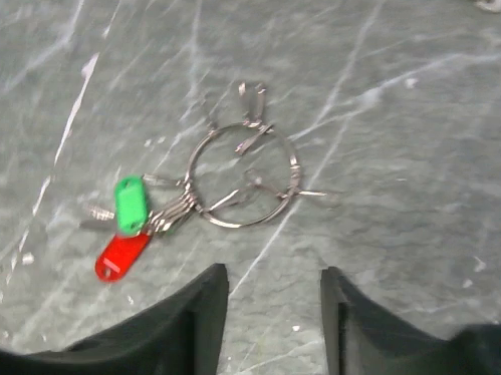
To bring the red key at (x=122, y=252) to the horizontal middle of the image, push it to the right.
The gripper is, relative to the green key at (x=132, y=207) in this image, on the right.
